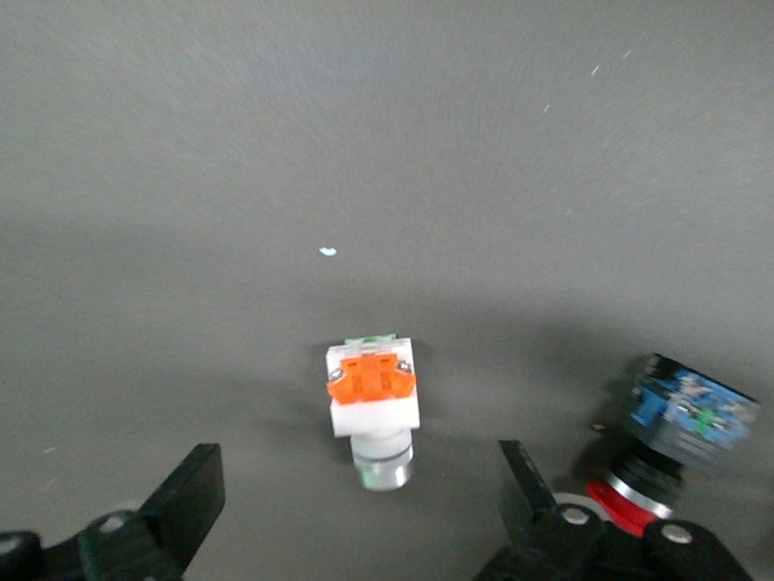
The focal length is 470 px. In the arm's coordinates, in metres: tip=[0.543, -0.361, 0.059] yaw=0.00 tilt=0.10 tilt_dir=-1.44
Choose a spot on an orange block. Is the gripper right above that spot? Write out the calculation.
Orange block: pixel (374, 404)
Going straight down, the gripper lands at: (365, 425)
Error right in the picture ≈ 0.004 m
Error up in the picture ≈ 0.010 m
Picture right, in the arm's axes = (cos(yaw), sin(yaw)) = (cos(0.00), sin(0.00)) = (1.000, 0.000)
Picture up, in the arm's axes = (-sin(yaw), cos(yaw)) = (0.000, 1.000)
Move = error right × picture right + error up × picture up = 0.004 × (1.000, 0.000) + 0.010 × (0.000, 1.000) = (0.004, 0.010) m
Goal = tip + move = (0.543, -0.361) + (0.004, 0.010) = (0.547, -0.351) m
Length of the move = √(0.004² + 0.010²) = 0.011 m
Lined up (within 0.02 m)? 0.011 < 0.02, so yes
